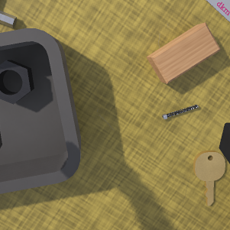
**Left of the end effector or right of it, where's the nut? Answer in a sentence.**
To reach the nut, the hand has to go left.

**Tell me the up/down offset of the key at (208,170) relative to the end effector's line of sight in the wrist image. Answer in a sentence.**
The end-effector-frame vertical offset from the gripper line to the key at (208,170) comes out to 2.6 inches down.

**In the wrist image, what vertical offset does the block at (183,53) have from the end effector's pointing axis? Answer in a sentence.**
Viewed through the wrist-mounted camera, the block at (183,53) is displaced vertically from the gripper's boresight by 0.9 inches up.

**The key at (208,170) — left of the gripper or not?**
no

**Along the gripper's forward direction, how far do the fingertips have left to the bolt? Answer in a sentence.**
To be level with the bolt, the gripper must still advance 2.5 inches.

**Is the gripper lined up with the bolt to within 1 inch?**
no

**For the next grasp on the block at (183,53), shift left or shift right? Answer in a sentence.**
Compared with the jaws, the block at (183,53) is off to the right.

